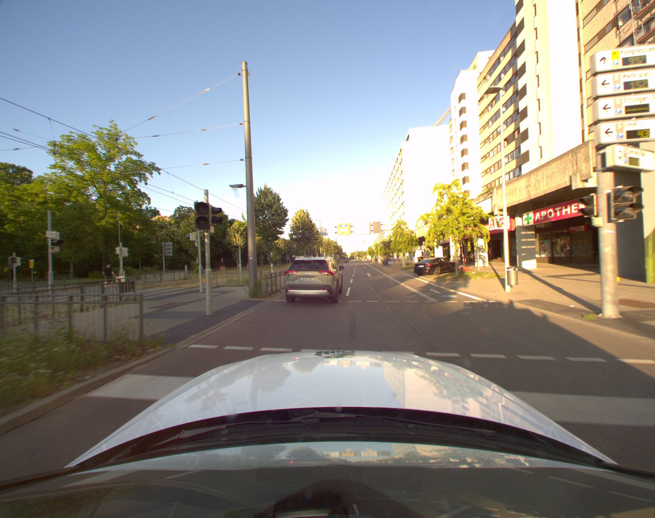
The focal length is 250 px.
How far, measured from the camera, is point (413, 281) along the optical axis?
1745 centimetres

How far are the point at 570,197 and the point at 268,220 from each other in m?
22.0

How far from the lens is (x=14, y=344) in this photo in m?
3.93

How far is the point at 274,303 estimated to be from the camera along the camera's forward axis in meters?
9.06

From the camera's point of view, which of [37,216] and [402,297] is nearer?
[402,297]

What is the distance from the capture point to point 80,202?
29.9 meters

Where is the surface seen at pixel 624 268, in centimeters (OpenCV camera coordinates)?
(1450, 55, 1216)

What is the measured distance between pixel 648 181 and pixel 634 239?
3.84 metres

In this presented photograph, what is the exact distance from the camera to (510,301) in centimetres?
883

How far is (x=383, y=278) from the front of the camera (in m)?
20.2

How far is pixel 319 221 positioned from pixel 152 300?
103 ft

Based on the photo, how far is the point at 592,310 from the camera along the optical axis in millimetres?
6792

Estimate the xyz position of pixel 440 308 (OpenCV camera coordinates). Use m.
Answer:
(3.44, 1.61, 7.80)

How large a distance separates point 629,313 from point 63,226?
4234 centimetres

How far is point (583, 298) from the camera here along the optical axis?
8.25 meters

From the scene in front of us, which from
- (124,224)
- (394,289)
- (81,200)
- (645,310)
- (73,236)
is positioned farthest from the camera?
(124,224)

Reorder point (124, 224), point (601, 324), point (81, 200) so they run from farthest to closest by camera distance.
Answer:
1. point (124, 224)
2. point (81, 200)
3. point (601, 324)

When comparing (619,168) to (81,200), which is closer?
(619,168)

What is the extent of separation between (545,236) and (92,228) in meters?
49.6

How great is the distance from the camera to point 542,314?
6.80m

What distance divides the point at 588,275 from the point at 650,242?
13.8 ft

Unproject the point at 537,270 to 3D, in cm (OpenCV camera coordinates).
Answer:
(1492, 94, 1780)

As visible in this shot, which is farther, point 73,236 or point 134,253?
point 134,253
